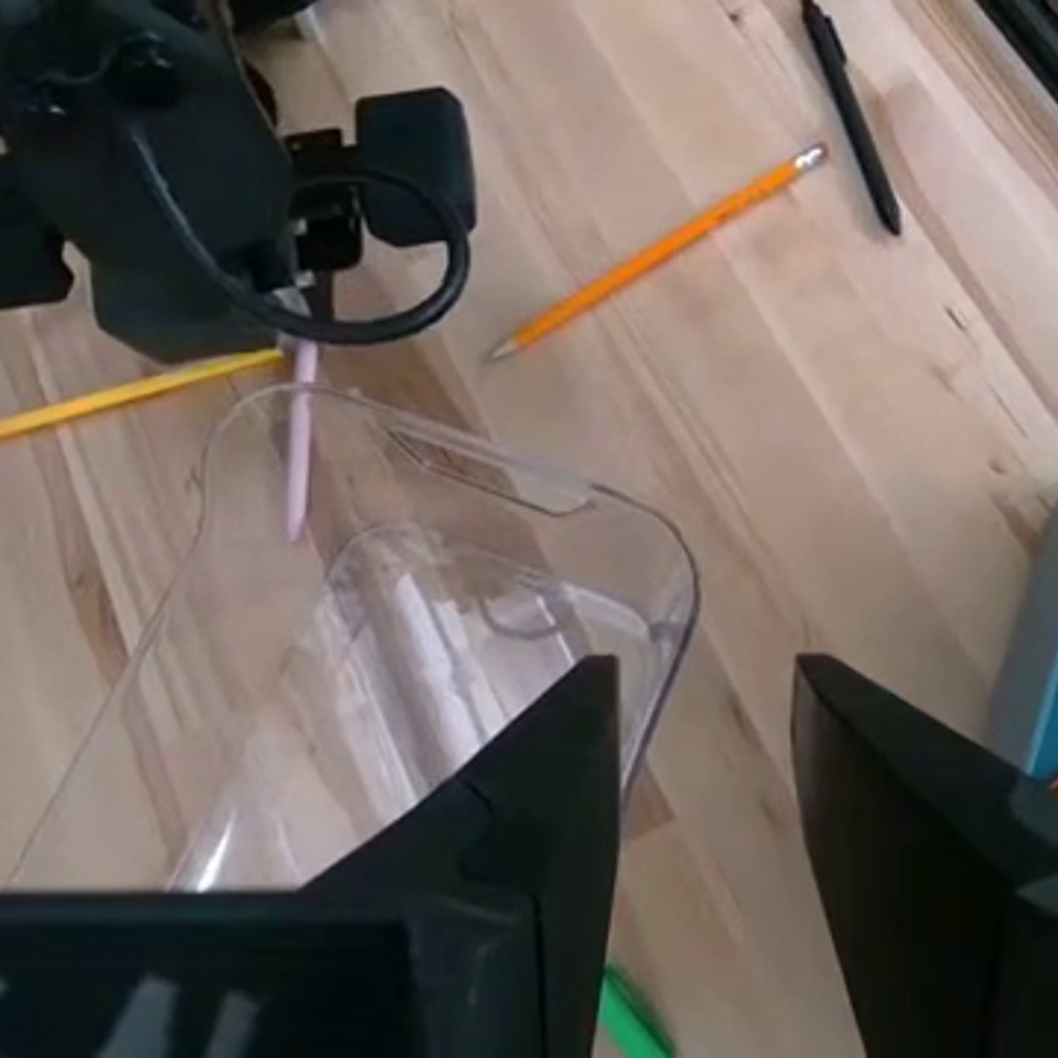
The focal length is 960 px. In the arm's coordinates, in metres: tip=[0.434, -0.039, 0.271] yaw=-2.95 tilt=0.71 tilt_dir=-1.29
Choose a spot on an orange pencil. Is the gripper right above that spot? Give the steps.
Orange pencil: at (774, 180)
Spot straight below the gripper: (706, 824)
Gap right in the picture ~ 0.041 m
Gap up in the picture ~ 0.295 m
Picture right, in the arm's axes = (cos(yaw), sin(yaw)) = (cos(-2.95), sin(-2.95)) = (-0.982, -0.190)
Picture up, in the arm's axes = (-sin(yaw), cos(yaw)) = (0.190, -0.982)
Move = gap right * picture right + gap up * picture up = 0.041 * (-0.982, -0.190) + 0.295 * (0.190, -0.982) = (0.016, -0.297) m
Goal = tip + move = (0.434, -0.039) + (0.016, -0.297) = (0.450, -0.336) m
Length of the move = sqrt(0.016**2 + (-0.297)**2) = 0.297 m
Lined up (within 0.02 m)? 0.297 >= 0.02, so no
